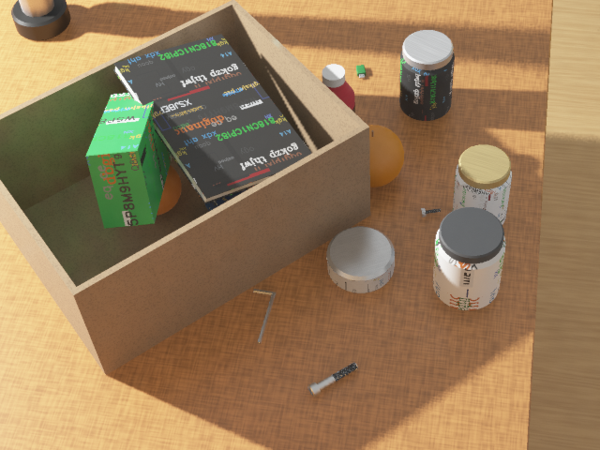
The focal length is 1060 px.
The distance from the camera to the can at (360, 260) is 1.31 meters.
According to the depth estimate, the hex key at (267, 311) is 1.31 meters from the camera.
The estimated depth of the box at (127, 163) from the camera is 1.20 meters.
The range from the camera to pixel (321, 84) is 1.32 meters.
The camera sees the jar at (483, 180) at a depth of 1.29 meters.
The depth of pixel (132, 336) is 1.26 meters.
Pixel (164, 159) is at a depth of 1.34 meters.
